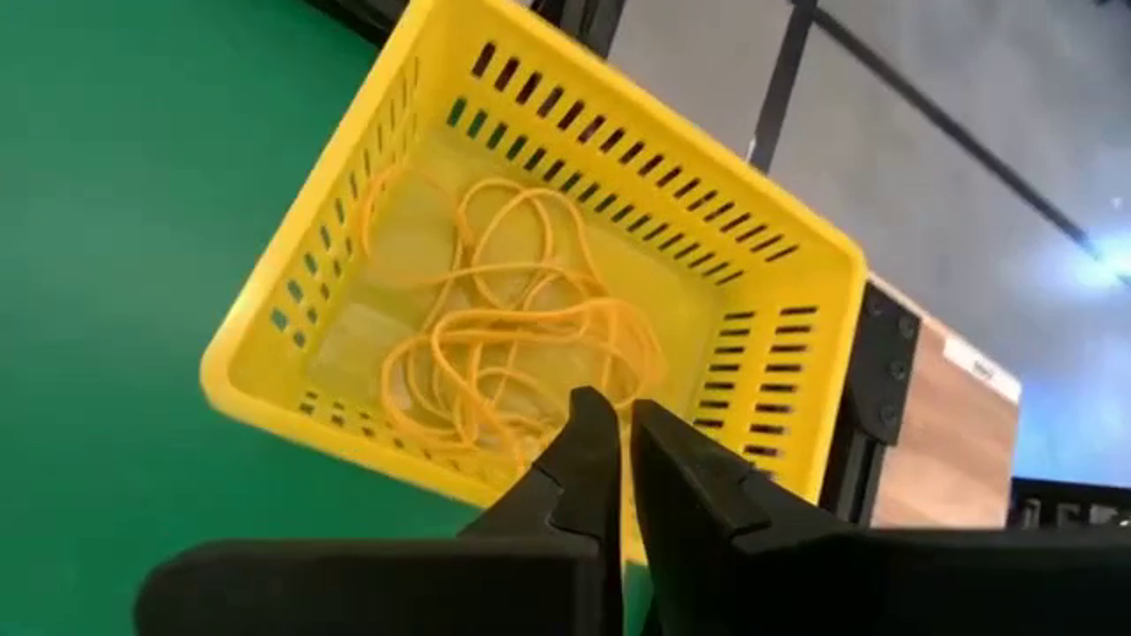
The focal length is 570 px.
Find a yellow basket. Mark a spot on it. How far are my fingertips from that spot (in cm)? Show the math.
Where the fingertips would meet: pixel (628, 419), depth ≈ 10.9 cm
Yellow basket: pixel (290, 336), depth ≈ 13.3 cm
Ahead = object depth - fingertip depth = 13.3 - 10.9 = 2.4 cm
Right of the fingertips ≈ -7.6 cm
Down from the fingertips ≈ -1.5 cm
Straight-line distance = √(ahead² + right² + down²) = √(2.4² + (-7.6)² + (-1.5)²) = 8.1 cm
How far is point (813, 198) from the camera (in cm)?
148.1
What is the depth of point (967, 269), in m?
1.716
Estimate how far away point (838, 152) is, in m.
1.547
